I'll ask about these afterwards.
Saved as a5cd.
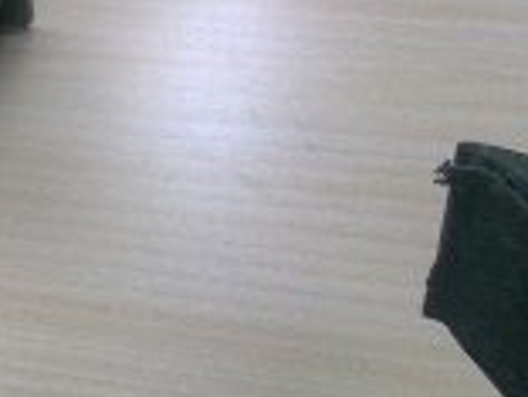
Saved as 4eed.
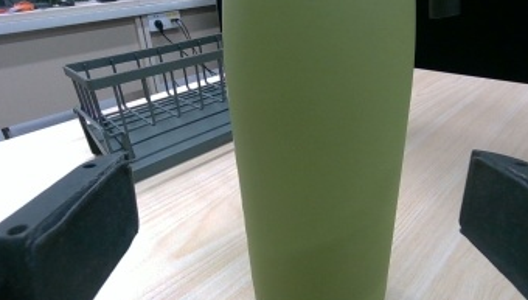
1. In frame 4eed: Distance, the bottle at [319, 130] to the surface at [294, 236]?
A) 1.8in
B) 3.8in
A
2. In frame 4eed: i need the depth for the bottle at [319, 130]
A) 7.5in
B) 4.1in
B
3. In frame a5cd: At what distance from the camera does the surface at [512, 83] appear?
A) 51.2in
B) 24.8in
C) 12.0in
C
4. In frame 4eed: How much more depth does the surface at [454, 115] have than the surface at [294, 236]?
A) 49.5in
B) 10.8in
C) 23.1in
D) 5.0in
B
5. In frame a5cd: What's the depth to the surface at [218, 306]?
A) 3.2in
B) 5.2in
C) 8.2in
C
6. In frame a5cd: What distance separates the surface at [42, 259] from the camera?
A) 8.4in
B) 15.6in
A
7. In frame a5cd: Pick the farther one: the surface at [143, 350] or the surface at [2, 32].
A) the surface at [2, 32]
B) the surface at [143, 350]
A
